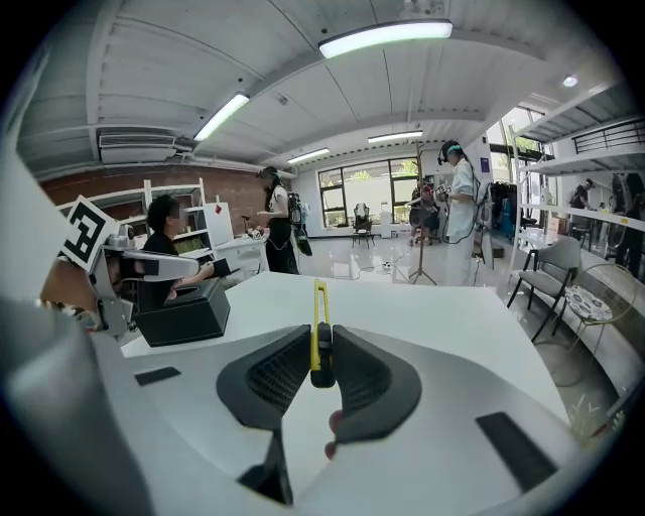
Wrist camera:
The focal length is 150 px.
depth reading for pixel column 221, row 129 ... 203.1 centimeters.
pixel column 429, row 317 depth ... 27.5 centimeters.
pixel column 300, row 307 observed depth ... 37.1 centimeters.
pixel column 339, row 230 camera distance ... 511.9 centimeters.
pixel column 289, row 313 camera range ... 34.9 centimeters.
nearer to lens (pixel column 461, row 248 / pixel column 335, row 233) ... Pixel column 461, row 248.
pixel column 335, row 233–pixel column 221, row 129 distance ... 419.6 centimeters.
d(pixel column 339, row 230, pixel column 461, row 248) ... 410.9 centimeters.
